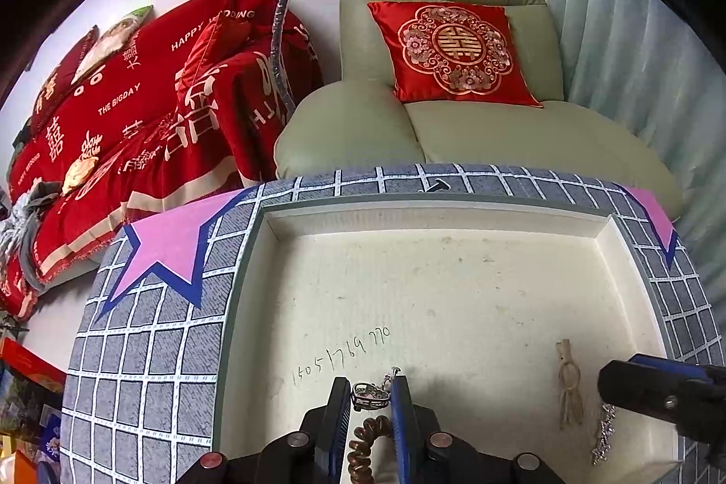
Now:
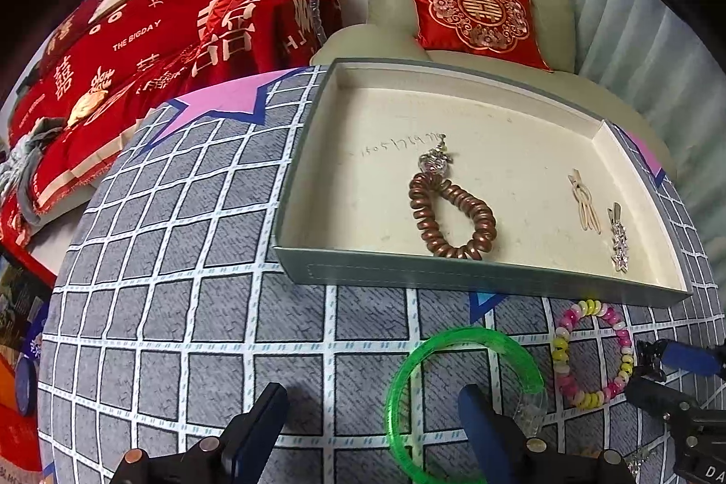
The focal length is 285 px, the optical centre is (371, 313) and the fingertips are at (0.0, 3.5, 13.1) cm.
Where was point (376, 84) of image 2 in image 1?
[316, 230]
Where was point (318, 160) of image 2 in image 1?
[249, 388]
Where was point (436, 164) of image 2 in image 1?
[377, 400]
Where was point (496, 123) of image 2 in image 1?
[468, 272]
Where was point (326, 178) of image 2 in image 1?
[259, 418]
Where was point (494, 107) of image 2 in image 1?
[467, 233]
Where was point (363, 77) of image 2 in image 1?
[299, 224]
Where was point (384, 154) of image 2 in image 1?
[317, 377]
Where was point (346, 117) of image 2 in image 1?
[278, 308]
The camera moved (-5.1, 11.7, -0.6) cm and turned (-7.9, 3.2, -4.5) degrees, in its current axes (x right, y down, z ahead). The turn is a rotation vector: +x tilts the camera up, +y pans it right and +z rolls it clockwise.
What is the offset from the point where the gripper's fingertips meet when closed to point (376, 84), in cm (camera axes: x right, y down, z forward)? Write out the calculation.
Same point in image 1: (316, 230)
Lens distortion: too large to triangulate
Depth by eye ≈ 19.9 cm
Right of the camera ≈ 0.4 cm
Down from the camera ≈ -20.9 cm
Offset = (right, down, depth) - fingertips = (0.4, -20.9, 19.9) - (0.0, 3.5, 13.1) = (0.4, -24.4, 6.8) cm
Between the fingers? no
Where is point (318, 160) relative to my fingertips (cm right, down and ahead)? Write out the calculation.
Same point in image 1: (249, 388)
Lens distortion: too large to triangulate
Depth by eye ≈ 15.5 cm
Right of the camera ≈ -3.2 cm
Down from the camera ≈ -9.4 cm
Offset = (right, down, depth) - fingertips = (-3.2, -9.4, 15.5) - (0.0, 3.5, 13.1) = (-3.2, -12.9, 2.4) cm
Between the fingers? no
